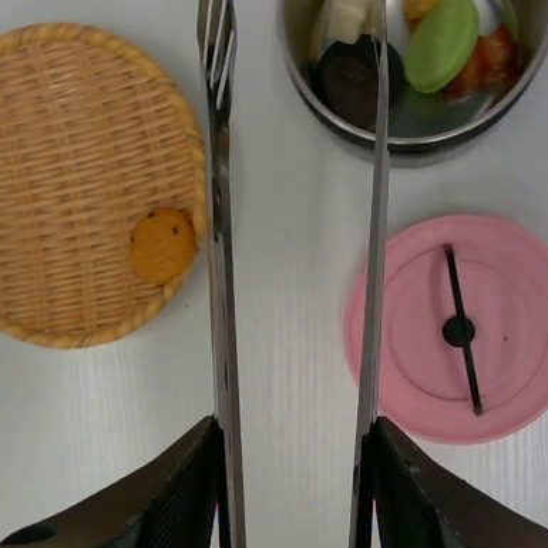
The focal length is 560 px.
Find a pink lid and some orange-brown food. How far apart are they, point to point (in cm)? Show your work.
Pink lid: pixel (521, 302), depth ≈ 28.9 cm
Orange-brown food: pixel (162, 241), depth ≈ 29.9 cm
Difference across the image ≈ 19.2 cm
Depth difference = 29.9 − 28.9 = 1.0 cm
Total distance = √(difference across the image² + depth difference²) = √(19.2² + 1.0²) = 19.2 cm
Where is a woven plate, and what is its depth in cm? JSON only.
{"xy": [59, 134], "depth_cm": 31.7}
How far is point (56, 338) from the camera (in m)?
0.322
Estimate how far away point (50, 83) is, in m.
0.310
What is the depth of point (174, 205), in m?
0.309
